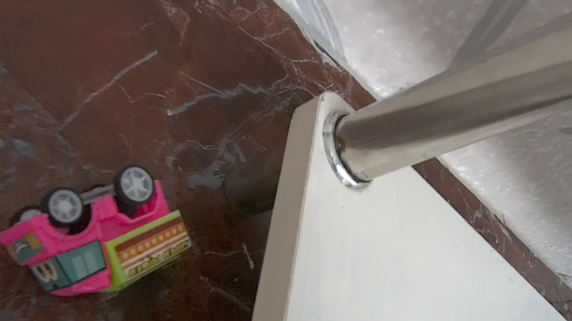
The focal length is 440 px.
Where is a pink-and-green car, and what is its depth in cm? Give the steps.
Position in the image: (101, 235)
Opposite edges: (68, 188), (121, 288)
Size in the image = √((121 - 68)² + (288 - 188)²) = 113 px
Actual size ≈ 3.3 cm
Depth = focal length · actual size / size in the image = 440 · 3.3 / 113 = 12.8 cm
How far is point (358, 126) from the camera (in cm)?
16.1
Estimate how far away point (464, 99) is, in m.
0.14
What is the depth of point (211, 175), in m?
0.20
